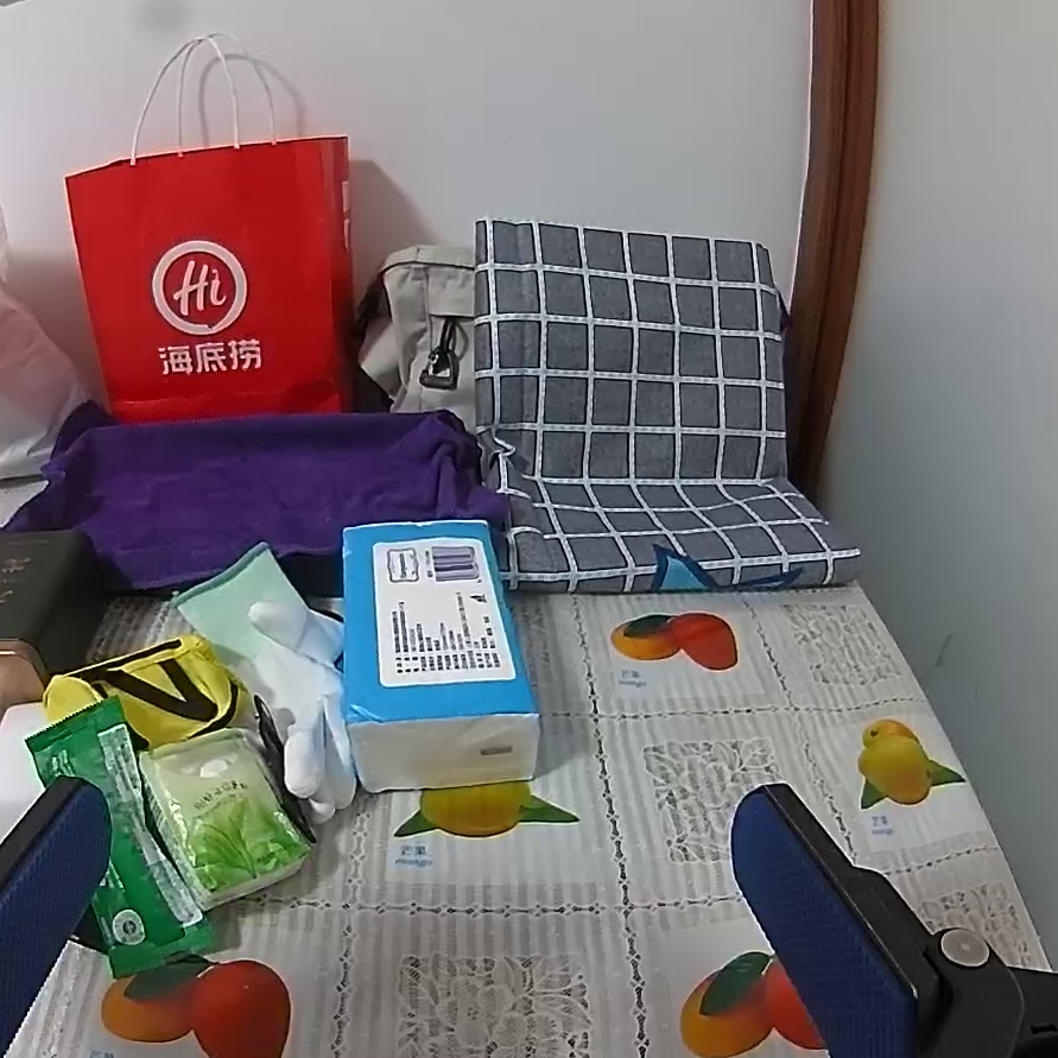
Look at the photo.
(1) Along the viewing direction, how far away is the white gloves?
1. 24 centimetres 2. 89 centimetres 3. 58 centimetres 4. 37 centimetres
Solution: 4. 37 centimetres
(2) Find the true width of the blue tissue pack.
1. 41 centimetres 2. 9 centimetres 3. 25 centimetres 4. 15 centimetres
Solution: 2. 9 centimetres
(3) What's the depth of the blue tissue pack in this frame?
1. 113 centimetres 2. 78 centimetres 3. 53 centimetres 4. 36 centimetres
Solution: 4. 36 centimetres
